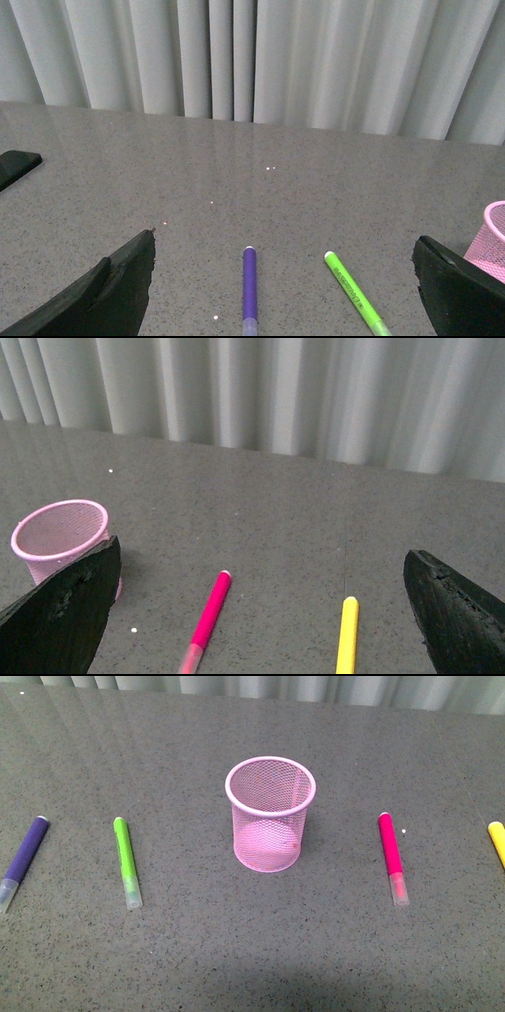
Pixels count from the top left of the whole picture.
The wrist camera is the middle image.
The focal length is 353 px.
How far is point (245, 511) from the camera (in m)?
0.521
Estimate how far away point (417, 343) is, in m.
0.551
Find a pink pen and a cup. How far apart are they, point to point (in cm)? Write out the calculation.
Pink pen: at (210, 615), depth: about 35.7 cm
Cup: at (61, 535), depth: about 38.6 cm
Gap across the image: about 18.2 cm
Depth gap = 38.6 - 35.7 = 2.9 cm
Straight-line distance = sqrt(gap across the image^2 + depth gap^2) = sqrt(18.2^2 + 2.9^2) = 18.4 cm
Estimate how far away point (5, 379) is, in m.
0.779
